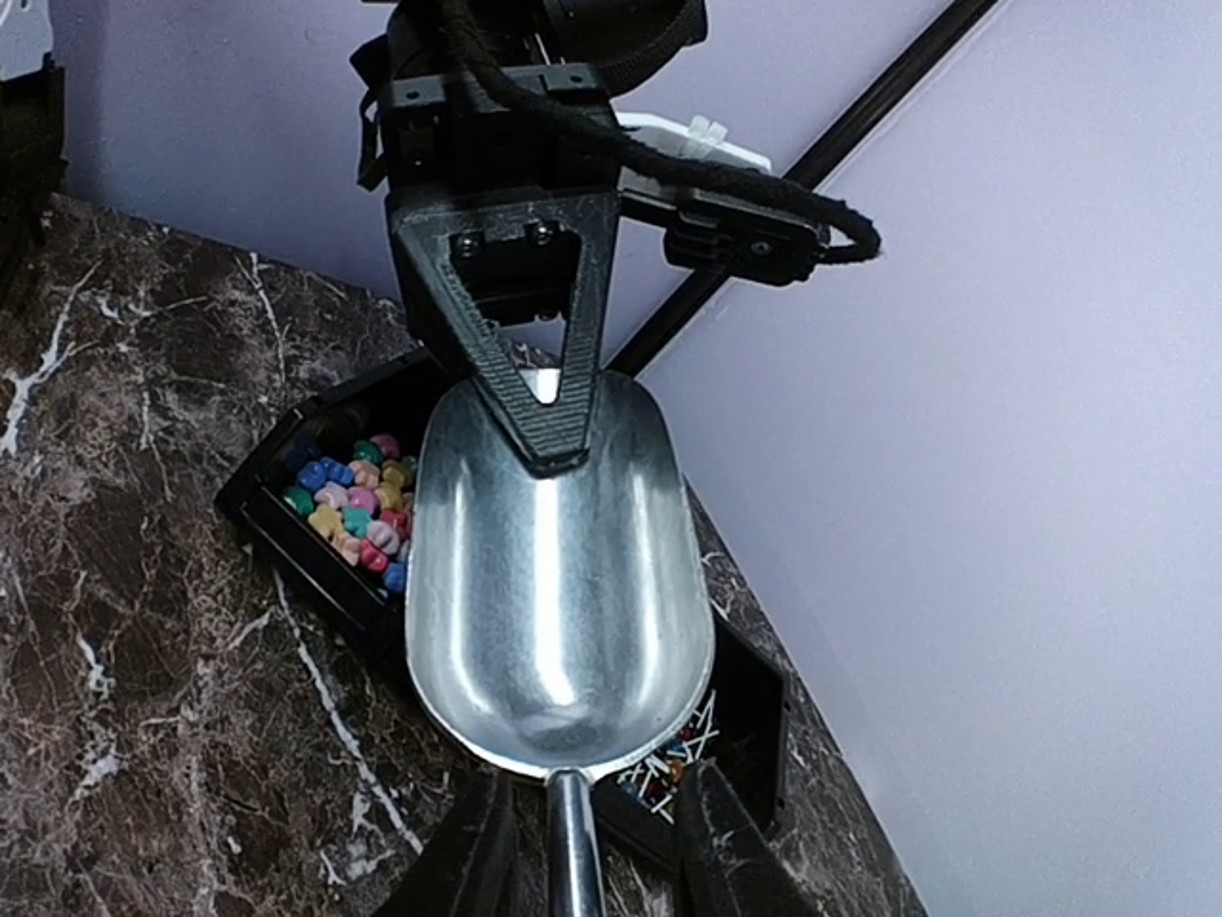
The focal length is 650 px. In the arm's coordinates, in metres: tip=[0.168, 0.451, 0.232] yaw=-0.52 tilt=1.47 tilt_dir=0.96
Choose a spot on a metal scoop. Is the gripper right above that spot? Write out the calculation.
Metal scoop: pixel (562, 621)
Where the gripper would land: (555, 812)
Offset right in the picture ≈ 0.005 m
Offset up in the picture ≈ 0.054 m
Picture right, in the arm's axes = (cos(yaw), sin(yaw)) = (cos(-0.52), sin(-0.52)) = (0.868, -0.497)
Picture up, in the arm's axes = (-sin(yaw), cos(yaw)) = (0.497, 0.868)
Move = offset right × picture right + offset up × picture up = 0.005 × (0.868, -0.497) + 0.054 × (0.497, 0.868) = (0.031, 0.044) m
Goal = tip + move = (0.168, 0.451) + (0.031, 0.044) = (0.199, 0.495) m
Distance to move = √(0.031² + 0.044²) = 0.054 m
Lined up (within 0.02 m)? 0.054 ≥ 0.02, so no
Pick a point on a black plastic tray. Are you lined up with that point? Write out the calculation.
Black plastic tray: pixel (760, 705)
Where the gripper would land: (555, 812)
Offset right in the picture ≈ 0.281 m
Offset up in the picture ≈ 0.223 m
Picture right, in the arm's axes = (cos(yaw), sin(yaw)) = (cos(-0.52), sin(-0.52)) = (0.868, -0.497)
Picture up, in the arm's axes = (-sin(yaw), cos(yaw)) = (0.497, 0.868)
Move = offset right × picture right + offset up × picture up = 0.281 × (0.868, -0.497) + 0.223 × (0.497, 0.868) = (0.355, 0.054) m
Goal = tip + move = (0.168, 0.451) + (0.355, 0.054) = (0.523, 0.505) m
Distance to move = √(0.355² + 0.054²) = 0.359 m
Lined up (within 0.02 m)? 0.359 ≥ 0.02, so no
